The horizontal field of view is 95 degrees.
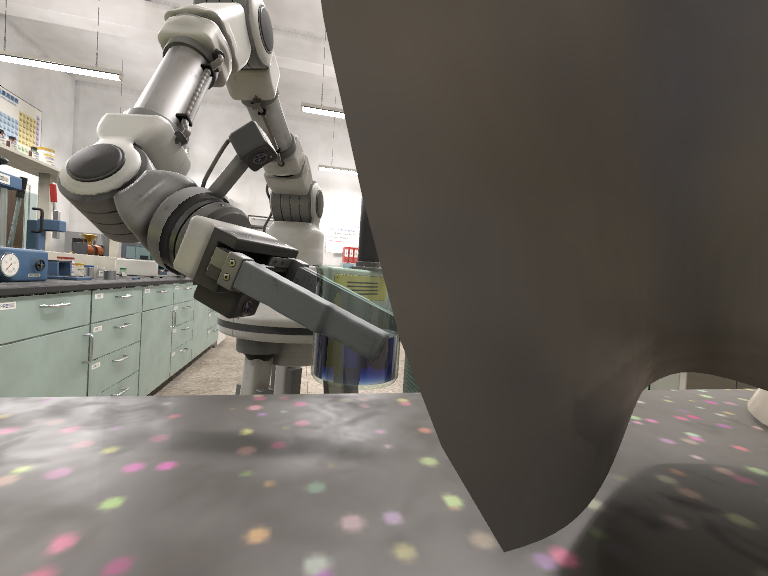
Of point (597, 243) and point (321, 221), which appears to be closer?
point (597, 243)

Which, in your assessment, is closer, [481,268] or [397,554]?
[481,268]

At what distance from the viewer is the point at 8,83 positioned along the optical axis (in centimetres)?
491.1

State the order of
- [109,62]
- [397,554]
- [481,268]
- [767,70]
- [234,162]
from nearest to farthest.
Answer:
[481,268] → [397,554] → [767,70] → [234,162] → [109,62]

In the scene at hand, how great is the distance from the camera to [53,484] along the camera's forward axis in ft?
0.449

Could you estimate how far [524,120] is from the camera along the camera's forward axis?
116 mm

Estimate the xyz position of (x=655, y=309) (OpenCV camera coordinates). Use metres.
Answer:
(0.138, 0.011, 0.179)

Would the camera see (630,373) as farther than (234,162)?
No

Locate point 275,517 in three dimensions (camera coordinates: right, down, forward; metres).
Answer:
(-0.039, 0.082, 0.126)

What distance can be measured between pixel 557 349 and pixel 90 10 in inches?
247.40

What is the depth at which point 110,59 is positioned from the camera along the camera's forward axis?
5582 millimetres

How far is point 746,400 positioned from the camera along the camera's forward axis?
0.317 m

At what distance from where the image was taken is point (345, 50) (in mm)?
68

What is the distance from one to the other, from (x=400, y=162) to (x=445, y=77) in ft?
0.106

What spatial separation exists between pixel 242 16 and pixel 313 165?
23.931ft

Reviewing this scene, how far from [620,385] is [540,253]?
90 mm

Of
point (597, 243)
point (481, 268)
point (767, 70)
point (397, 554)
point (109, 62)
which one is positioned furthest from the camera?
point (109, 62)

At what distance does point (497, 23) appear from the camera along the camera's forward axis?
0.108 meters

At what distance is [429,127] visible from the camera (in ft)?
0.272

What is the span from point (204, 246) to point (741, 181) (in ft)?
0.981

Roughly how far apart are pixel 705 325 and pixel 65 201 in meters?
8.490

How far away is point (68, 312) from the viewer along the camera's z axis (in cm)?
153.6

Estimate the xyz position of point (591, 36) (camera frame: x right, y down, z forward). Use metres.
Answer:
(0.082, -0.100, 0.140)
